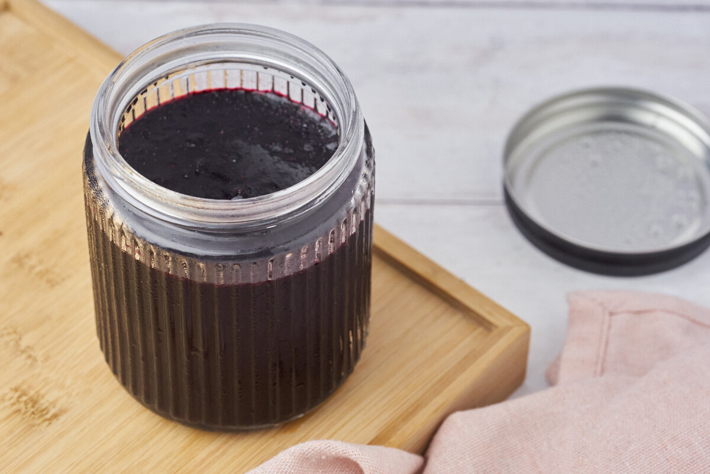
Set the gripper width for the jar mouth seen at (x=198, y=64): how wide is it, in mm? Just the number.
82
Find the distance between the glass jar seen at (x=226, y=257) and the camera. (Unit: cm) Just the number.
46.4
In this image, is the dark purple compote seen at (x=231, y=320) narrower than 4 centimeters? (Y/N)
N
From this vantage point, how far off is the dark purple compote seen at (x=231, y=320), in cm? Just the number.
48.0
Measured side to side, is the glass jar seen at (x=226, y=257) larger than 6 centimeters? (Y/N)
Y
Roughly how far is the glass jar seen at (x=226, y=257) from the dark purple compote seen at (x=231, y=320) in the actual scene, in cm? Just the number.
2.5
